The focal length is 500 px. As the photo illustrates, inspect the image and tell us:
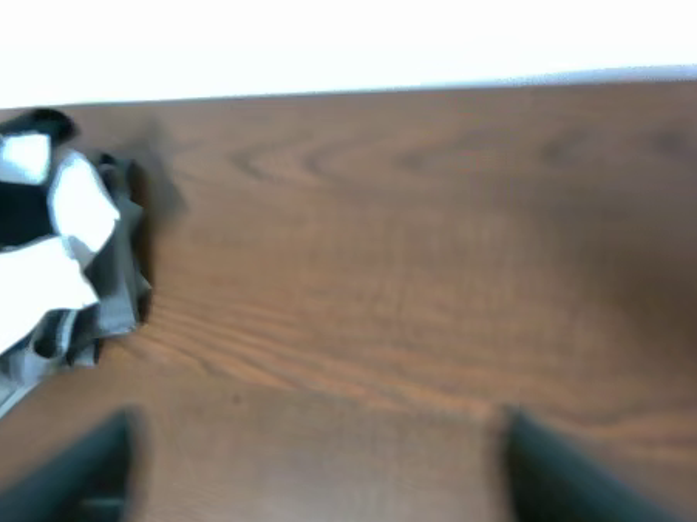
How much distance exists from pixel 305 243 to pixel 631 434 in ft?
1.034

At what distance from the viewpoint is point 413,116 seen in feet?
1.780

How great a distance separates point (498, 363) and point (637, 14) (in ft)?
1.046

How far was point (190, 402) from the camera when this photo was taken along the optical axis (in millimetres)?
460

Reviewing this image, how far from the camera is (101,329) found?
491 mm

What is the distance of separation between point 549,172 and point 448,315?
0.545 feet

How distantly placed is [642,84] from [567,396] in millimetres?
308

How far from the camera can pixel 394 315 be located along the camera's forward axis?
1.473ft

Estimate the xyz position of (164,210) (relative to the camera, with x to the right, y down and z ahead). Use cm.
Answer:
(-21.6, -5.9, 57.7)

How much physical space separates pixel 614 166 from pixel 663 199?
5.0 centimetres

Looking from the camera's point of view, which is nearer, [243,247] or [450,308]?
[450,308]

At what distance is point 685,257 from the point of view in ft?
1.342

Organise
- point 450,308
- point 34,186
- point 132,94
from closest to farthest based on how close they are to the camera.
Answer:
point 450,308
point 34,186
point 132,94

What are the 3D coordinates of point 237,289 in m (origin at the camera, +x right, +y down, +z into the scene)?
(-0.113, 0.029, 0.503)

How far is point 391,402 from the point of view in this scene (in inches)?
16.37

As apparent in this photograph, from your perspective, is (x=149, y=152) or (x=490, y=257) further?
(x=149, y=152)

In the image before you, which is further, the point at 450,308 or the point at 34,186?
the point at 34,186

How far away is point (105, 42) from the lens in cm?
59.2

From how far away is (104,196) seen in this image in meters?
0.478

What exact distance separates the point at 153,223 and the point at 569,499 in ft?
1.875

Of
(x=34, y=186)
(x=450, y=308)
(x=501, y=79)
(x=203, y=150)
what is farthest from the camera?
(x=203, y=150)

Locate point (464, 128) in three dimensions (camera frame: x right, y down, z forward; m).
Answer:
(0.117, -0.134, 0.518)

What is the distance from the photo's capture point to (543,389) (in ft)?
1.286
